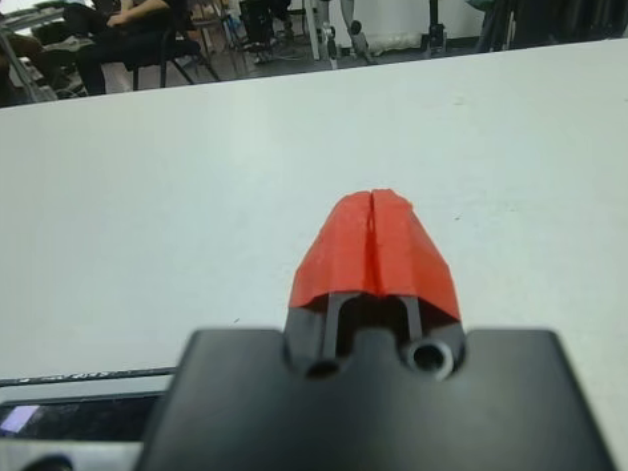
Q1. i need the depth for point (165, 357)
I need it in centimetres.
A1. about 21.3 cm

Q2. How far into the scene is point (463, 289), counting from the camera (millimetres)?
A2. about 208 mm

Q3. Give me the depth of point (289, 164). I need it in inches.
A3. about 15.0 in

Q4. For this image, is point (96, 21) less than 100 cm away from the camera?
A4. no

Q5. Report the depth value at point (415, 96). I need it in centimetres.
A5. about 49.1 cm

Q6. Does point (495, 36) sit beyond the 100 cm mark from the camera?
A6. yes

